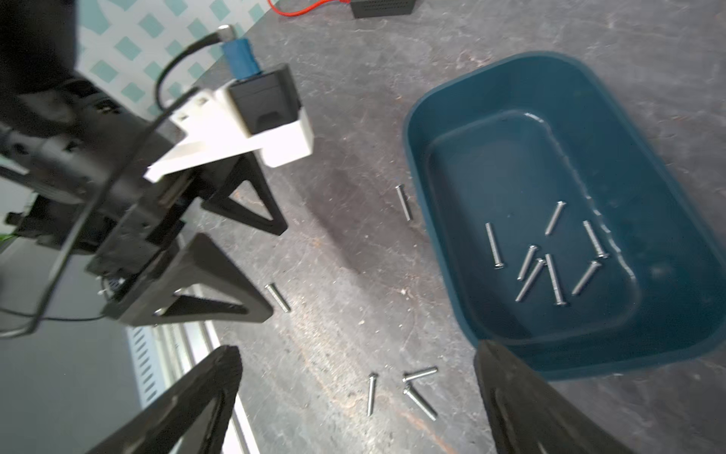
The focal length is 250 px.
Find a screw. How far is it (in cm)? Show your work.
Location: (560, 204)
Opposite edges: (545, 234), (562, 200)
Size in the image = sqrt((562 - 545)^2 + (234 - 200)^2) = 38 px
Actual size: about 3.6 cm
Depth = focal length * actual size / size in the image = 250 * 3.6 / 38 = 23.7 cm
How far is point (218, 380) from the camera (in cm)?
8.6
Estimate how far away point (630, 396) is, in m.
0.197
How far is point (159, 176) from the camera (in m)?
0.142
